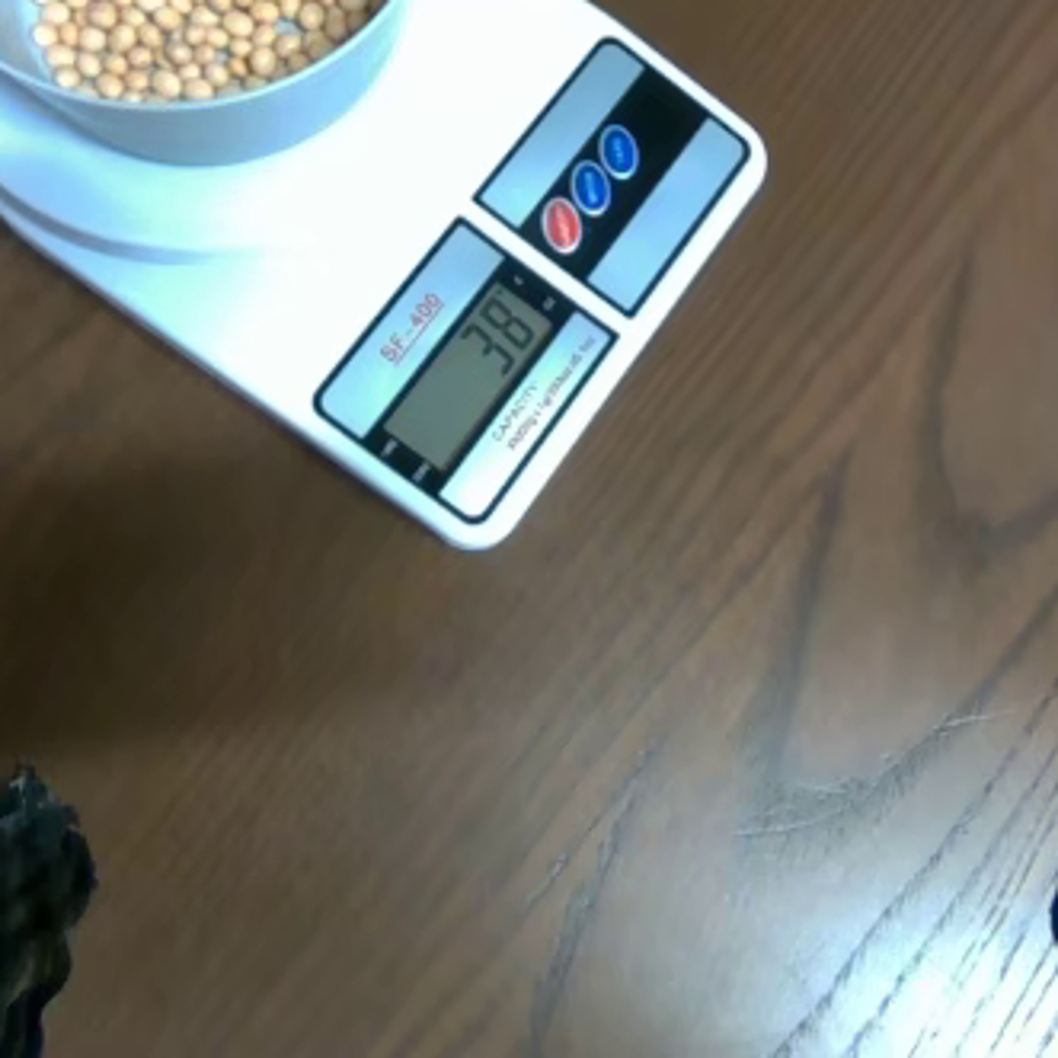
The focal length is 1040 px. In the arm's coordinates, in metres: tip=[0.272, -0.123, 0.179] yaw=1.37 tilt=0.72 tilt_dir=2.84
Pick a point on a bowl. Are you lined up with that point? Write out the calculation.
Bowl: pixel (263, 119)
Where the gripper would land if lowered vertically: (516, 791)
Gap right in the image ≈ -0.063 m
Gap up in the image ≈ 0.147 m
Image right, in the arm's axes = (cos(yaw), sin(yaw)) = (cos(1.37), sin(1.37)) = (0.199, 0.980)
Image up, in the arm's axes = (-sin(yaw), cos(yaw)) = (-0.980, 0.199)
Move = gap right × image right + gap up × image up = -0.063 × (0.199, 0.980) + 0.147 × (-0.980, 0.199) = (-0.157, -0.032) m
Goal = tip + move = (0.272, -0.123) + (-0.157, -0.032) = (0.115, -0.155) m
Distance to move = √((-0.157)² + (-0.032)²) = 0.160 m
Lined up (within 0.02 m)? 0.160 ≥ 0.02, so no
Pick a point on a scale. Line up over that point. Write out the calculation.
Scale: pixel (420, 276)
Where the gripper would land if lowered vertically: (516, 791)
Gap right in the image ≈ -0.029 m
Gap up in the image ≈ 0.134 m
Image right, in the arm's axes = (cos(yaw), sin(yaw)) = (cos(1.37), sin(1.37)) = (0.199, 0.980)
Image up, in the arm's axes = (-sin(yaw), cos(yaw)) = (-0.980, 0.199)
Move = gap right × image right + gap up × image up = -0.029 × (0.199, 0.980) + 0.134 × (-0.980, 0.199) = (-0.137, -0.002) m
Goal = tip + move = (0.272, -0.123) + (-0.137, -0.002) = (0.135, -0.125) m
Distance to move = √((-0.137)² + (-0.002)²) = 0.137 m
Lined up before the move (within 0.02 m)? 0.137 ≥ 0.02, so no
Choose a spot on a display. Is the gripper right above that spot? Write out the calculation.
Display: pixel (503, 334)
Where the gripper would land if lowered vertically: (516, 791)
Gap right in the image ≈ -0.007 m
Gap up in the image ≈ 0.120 m
Image right, in the arm's axes = (cos(yaw), sin(yaw)) = (cos(1.37), sin(1.37)) = (0.199, 0.980)
Image up, in the arm's axes = (-sin(yaw), cos(yaw)) = (-0.980, 0.199)
Move = gap right × image right + gap up × image up = -0.007 × (0.199, 0.980) + 0.120 × (-0.980, 0.199) = (-0.119, 0.017) m
Goal = tip + move = (0.272, -0.123) + (-0.119, 0.017) = (0.153, -0.106) m
Distance to move = √((-0.119)² + 0.017²) = 0.120 m
Lined up (within 0.02 m)? 0.120 ≥ 0.02, so no
